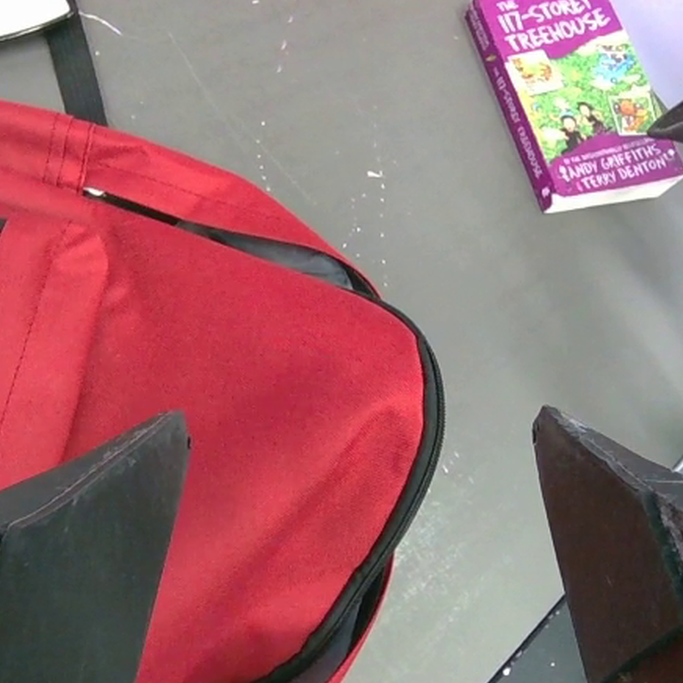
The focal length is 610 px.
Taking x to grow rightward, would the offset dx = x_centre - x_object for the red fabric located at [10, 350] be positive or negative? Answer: Positive
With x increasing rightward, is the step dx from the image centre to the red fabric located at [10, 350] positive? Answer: No
